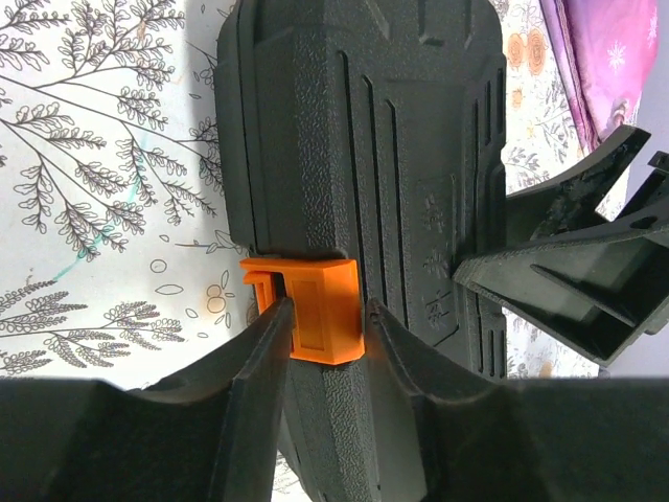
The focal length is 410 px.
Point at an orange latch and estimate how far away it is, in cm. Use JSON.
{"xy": [324, 290], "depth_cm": 13.9}
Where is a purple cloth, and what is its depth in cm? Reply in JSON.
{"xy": [602, 39], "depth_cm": 41.9}
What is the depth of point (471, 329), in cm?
21.4
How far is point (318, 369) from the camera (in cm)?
15.4
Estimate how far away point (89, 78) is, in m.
0.142
